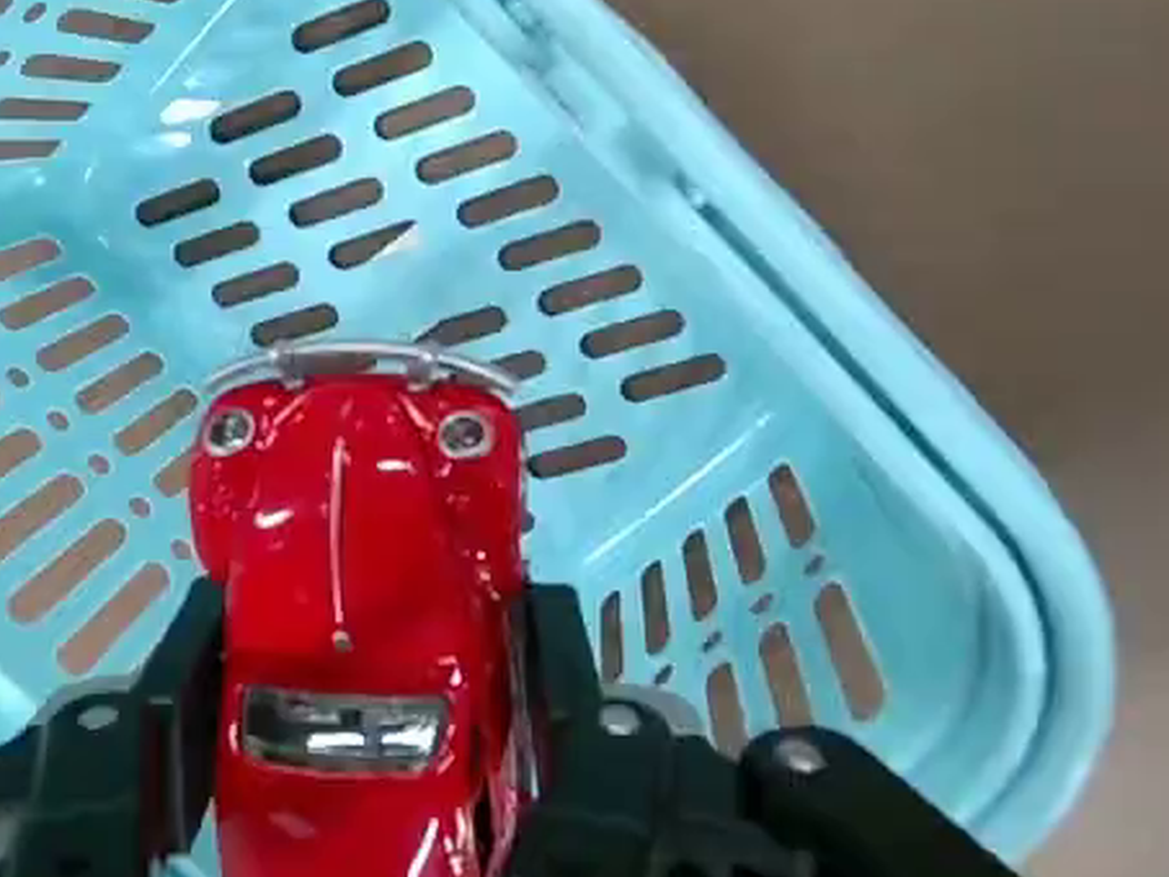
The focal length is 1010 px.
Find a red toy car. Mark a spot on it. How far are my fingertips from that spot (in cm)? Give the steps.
Where the fingertips would meet: at (390, 630), depth: about 15.6 cm
Red toy car: at (354, 496), depth: about 13.1 cm
Ahead = object depth - fingertip depth = 13.1 - 15.6 = -2.5 cm
Right of the fingertips: about -0.3 cm
Down from the fingertips: about -2.6 cm
Distance = sqrt(ahead^2 + right^2 + down^2) = sqrt((-2.5)^2 + (-0.3)^2 + (-2.6)^2) = 3.6 cm
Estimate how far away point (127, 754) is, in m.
0.101
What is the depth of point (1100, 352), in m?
0.330
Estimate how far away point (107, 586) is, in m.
0.288
